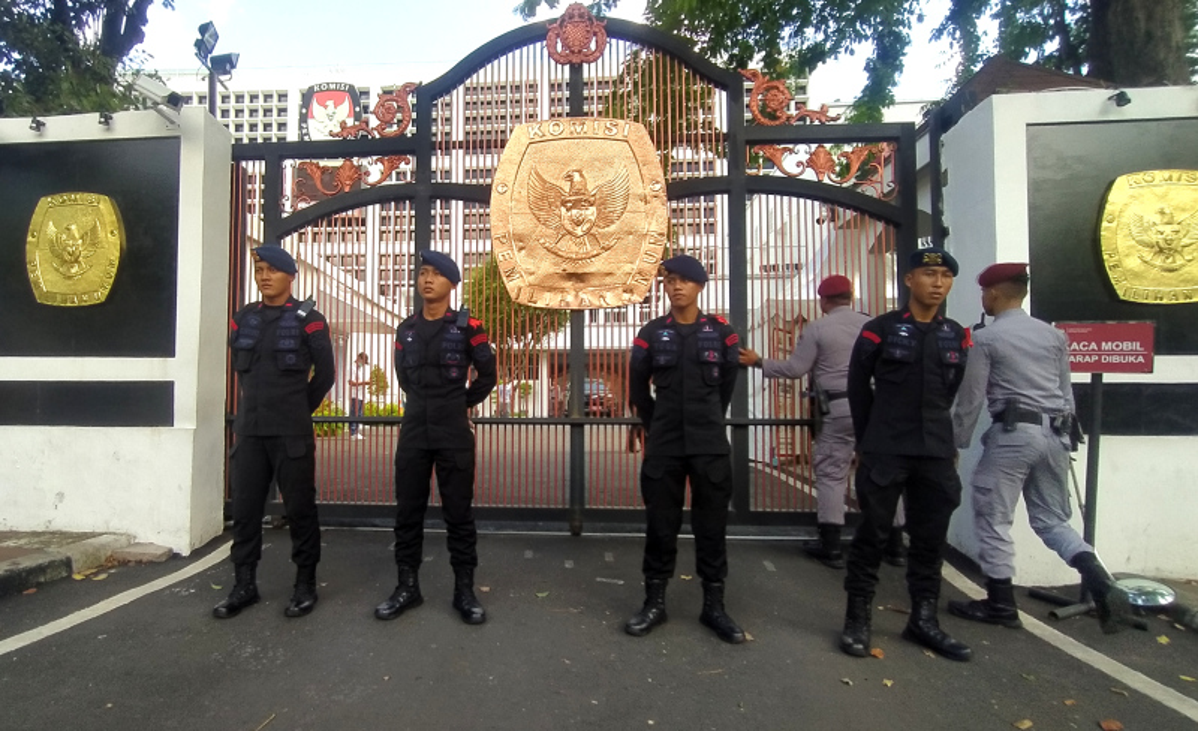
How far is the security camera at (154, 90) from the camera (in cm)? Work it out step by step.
Endpoints: (133, 78), (180, 109)
Actual span ≈ 38.5 cm
Apparent span = sqrt((180 - 133)^2 + (109 - 78)^2) = 56 px
Focal length ≈ 670 px
Distance = focal length * actual span / apparent span = 670 * 38.5 / 56 = 460.6 cm
